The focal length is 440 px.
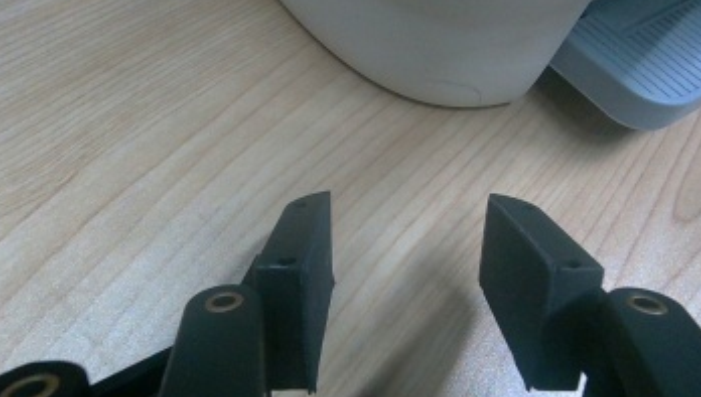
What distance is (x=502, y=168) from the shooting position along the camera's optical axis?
0.129 m

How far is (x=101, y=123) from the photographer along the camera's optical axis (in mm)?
129

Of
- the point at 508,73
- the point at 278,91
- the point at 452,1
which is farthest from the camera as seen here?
the point at 278,91

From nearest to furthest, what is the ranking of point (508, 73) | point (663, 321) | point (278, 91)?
1. point (663, 321)
2. point (508, 73)
3. point (278, 91)

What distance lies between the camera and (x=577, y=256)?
7.0 cm

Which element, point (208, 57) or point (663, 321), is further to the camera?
point (208, 57)

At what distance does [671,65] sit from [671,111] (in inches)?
0.58

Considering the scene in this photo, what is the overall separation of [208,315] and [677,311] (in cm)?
7.0

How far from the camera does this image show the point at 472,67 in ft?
0.381

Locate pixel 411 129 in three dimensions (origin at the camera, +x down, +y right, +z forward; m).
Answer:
(-0.021, 0.019, 0.134)

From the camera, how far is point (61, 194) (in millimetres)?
118

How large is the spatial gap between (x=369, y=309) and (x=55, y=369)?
0.066 m

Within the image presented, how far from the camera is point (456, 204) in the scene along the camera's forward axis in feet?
0.402

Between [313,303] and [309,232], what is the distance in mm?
13

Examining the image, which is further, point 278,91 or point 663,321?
point 278,91

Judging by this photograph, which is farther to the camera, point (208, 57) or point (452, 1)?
point (208, 57)

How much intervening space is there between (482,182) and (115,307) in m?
0.101

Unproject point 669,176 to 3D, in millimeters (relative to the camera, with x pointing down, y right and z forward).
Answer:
(-7, 99, 132)

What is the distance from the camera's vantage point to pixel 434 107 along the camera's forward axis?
139 millimetres

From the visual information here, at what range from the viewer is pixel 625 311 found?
0.062 metres

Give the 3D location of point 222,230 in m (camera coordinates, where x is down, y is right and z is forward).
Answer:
(0.008, -0.033, 0.115)

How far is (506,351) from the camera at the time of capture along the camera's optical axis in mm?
104

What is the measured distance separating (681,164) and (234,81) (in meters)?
0.144
